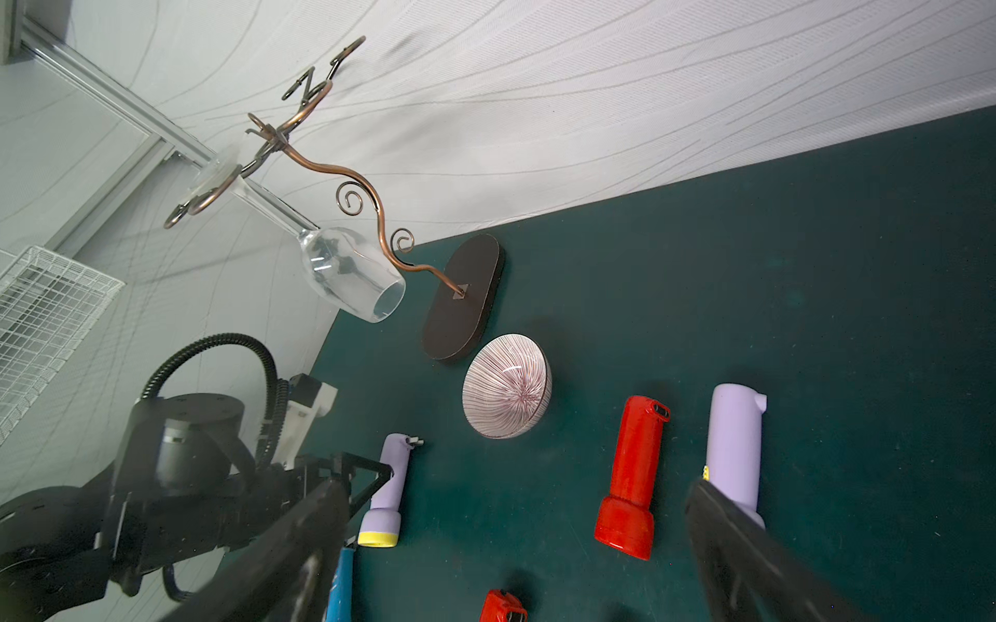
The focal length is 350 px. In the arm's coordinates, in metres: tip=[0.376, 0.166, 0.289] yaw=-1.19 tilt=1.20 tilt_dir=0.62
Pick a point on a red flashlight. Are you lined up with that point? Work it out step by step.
Red flashlight: at (624, 527)
Spot straight below the gripper: (687, 568)
Gap right in the picture ≈ -0.035 m
Gap up in the picture ≈ 0.025 m
Picture right, in the arm's axes = (cos(yaw), sin(yaw)) = (cos(-1.19), sin(-1.19)) = (0.372, -0.928)
Picture up, in the arm's axes = (-sin(yaw), cos(yaw)) = (0.928, 0.372)
Move = gap right × picture right + gap up × picture up = -0.035 × (0.372, -0.928) + 0.025 × (0.928, 0.372) = (0.010, 0.042) m
Goal = tip + move = (0.376, 0.166) + (0.010, 0.042) = (0.386, 0.208) m
Distance to move = √(0.010² + 0.042²) = 0.043 m
Lined up (within 0.02 m)? 0.043 ≥ 0.02, so no
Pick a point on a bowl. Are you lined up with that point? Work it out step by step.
Bowl: at (510, 381)
Spot straight below the gripper: (687, 568)
Gap right in the picture ≈ -0.152 m
Gap up in the picture ≈ 0.182 m
Picture right, in the arm's axes = (cos(yaw), sin(yaw)) = (cos(-1.19), sin(-1.19)) = (0.372, -0.928)
Picture up, in the arm's axes = (-sin(yaw), cos(yaw)) = (0.928, 0.372)
Move = gap right × picture right + gap up × picture up = -0.152 × (0.372, -0.928) + 0.182 × (0.928, 0.372) = (0.112, 0.209) m
Goal = tip + move = (0.376, 0.166) + (0.112, 0.209) = (0.488, 0.375) m
Distance to move = √(0.112² + 0.209²) = 0.237 m
Lined up (within 0.02 m)? 0.237 ≥ 0.02, so no
